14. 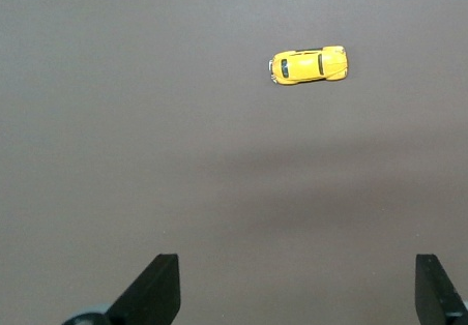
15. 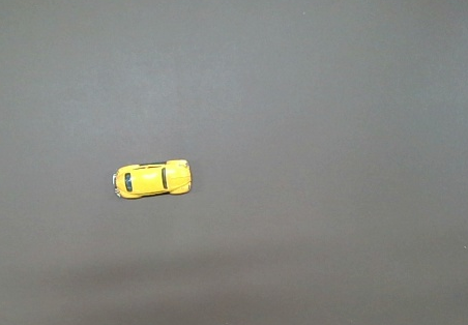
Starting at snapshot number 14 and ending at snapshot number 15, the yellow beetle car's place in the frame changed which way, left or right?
left
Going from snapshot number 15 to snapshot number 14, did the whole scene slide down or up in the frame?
up
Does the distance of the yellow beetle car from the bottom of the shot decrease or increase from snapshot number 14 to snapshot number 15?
decrease
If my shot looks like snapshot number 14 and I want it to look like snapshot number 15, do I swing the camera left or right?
right
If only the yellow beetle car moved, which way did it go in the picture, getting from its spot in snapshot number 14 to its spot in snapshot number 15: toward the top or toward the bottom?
toward the bottom
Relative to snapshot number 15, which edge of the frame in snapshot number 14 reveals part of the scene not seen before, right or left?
left
